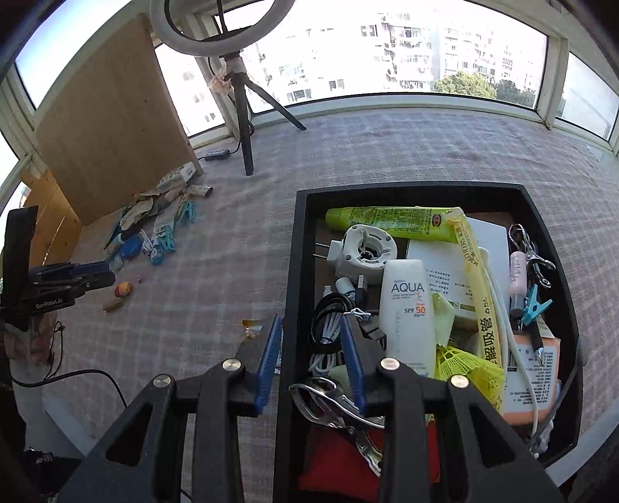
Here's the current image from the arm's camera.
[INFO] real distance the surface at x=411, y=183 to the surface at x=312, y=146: 22.2 centimetres.
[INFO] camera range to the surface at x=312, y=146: 40.3 centimetres.
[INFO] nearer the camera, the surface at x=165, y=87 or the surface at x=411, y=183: The surface at x=411, y=183.
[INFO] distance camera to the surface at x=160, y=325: 28.0 centimetres.
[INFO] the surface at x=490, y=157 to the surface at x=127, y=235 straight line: 71.4 centimetres.
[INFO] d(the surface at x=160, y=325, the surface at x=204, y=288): 9.1 centimetres.
